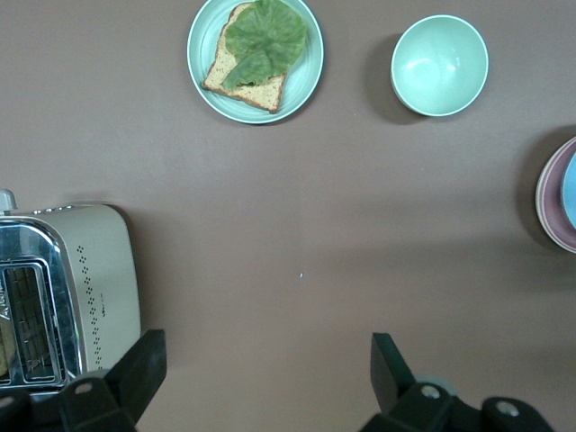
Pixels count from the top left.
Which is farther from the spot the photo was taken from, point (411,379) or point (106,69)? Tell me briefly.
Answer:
Point (106,69).
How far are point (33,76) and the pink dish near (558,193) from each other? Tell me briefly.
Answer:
Around 82.4 cm, point to point.
